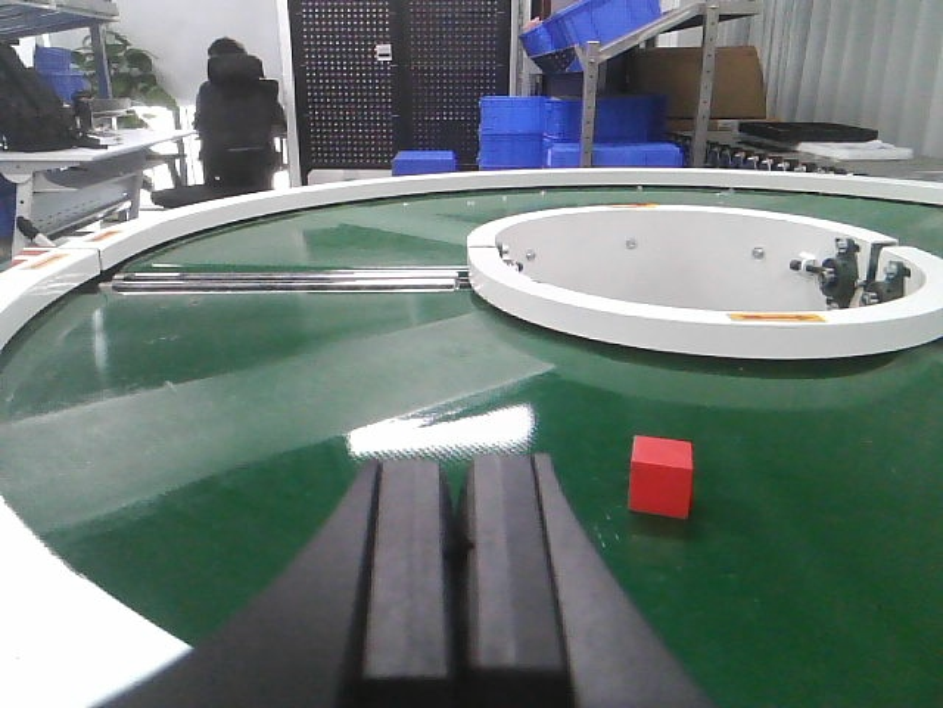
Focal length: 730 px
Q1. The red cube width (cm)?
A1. 3.7 centimetres

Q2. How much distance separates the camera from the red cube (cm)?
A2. 44.5 centimetres

